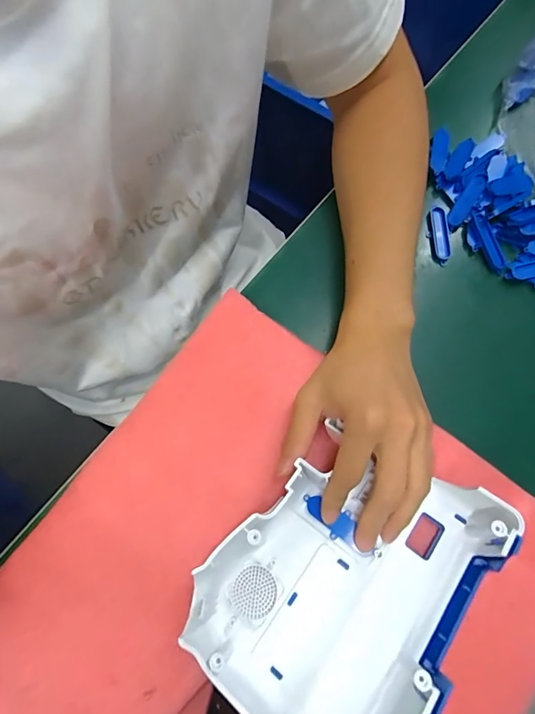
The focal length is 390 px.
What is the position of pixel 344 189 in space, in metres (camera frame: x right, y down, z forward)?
(0.064, -0.139, 0.322)

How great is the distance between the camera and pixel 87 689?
0.845 ft

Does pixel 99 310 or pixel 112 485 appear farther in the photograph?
pixel 99 310

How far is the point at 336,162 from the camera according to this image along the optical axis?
335 mm

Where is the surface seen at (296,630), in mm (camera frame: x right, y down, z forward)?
(19, 175, 248)

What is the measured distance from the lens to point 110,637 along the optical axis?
0.880 feet

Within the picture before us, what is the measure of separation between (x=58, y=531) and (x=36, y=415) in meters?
0.793

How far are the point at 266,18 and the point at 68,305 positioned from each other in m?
0.242

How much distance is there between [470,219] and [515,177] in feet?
0.211

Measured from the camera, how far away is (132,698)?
10.10 inches

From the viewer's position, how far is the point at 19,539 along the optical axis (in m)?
0.287

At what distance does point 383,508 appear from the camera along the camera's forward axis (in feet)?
0.803

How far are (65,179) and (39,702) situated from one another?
1.069 ft

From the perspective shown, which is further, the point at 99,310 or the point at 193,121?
the point at 99,310

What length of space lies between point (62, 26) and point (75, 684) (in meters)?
0.369

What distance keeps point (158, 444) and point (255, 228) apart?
0.324 metres

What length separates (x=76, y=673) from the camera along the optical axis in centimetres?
26.0

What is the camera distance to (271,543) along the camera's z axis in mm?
272

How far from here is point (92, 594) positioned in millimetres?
276

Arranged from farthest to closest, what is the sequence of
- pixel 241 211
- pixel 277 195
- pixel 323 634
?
pixel 277 195 > pixel 241 211 > pixel 323 634

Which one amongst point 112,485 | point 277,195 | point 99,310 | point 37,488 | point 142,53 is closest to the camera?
point 142,53

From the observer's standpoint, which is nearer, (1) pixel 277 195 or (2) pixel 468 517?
(2) pixel 468 517

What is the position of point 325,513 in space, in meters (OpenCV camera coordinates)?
(0.040, 0.107, 0.265)
